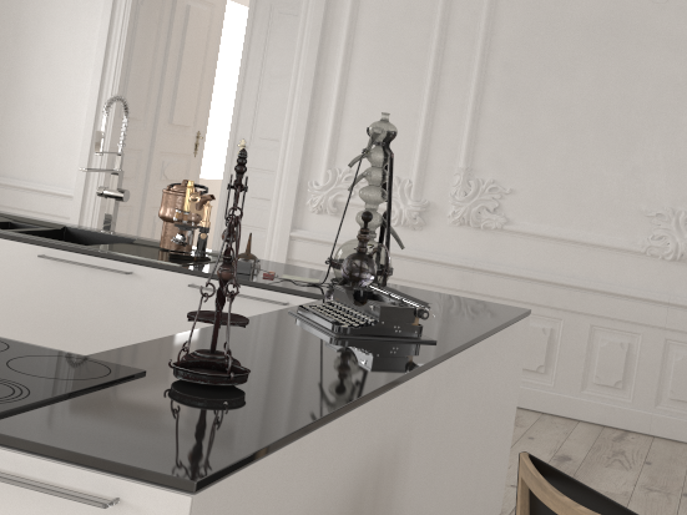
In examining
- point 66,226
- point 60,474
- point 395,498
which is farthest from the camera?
point 66,226

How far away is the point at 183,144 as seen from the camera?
833cm

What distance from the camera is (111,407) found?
2.07 meters

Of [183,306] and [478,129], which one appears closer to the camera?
[183,306]

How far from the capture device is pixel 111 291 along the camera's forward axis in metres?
4.11

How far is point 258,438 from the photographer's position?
1.99m

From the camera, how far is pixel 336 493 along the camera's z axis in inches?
92.7

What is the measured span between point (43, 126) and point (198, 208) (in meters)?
3.56

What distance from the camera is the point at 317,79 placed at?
273 inches

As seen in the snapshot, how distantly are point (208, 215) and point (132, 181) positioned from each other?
3770 mm

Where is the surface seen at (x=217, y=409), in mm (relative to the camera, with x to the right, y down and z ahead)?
(-233, 282, 2149)

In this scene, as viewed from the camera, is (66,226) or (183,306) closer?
(183,306)

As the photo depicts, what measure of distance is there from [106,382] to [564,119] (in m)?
4.65

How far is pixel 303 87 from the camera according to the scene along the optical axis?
6.92m

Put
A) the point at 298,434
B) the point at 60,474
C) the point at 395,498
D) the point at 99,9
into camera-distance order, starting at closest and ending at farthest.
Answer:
the point at 60,474 < the point at 298,434 < the point at 395,498 < the point at 99,9

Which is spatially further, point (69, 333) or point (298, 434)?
point (69, 333)

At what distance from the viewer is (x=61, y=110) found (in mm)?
7585

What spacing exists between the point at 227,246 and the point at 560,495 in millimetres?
899

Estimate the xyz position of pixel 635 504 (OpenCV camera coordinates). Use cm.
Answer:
(131, 110, 496)

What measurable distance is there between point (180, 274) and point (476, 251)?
296 cm

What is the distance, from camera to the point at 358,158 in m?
3.92

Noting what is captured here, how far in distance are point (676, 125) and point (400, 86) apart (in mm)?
1693

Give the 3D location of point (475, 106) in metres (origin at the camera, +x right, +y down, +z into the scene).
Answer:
(0.79, -0.91, 6.56)
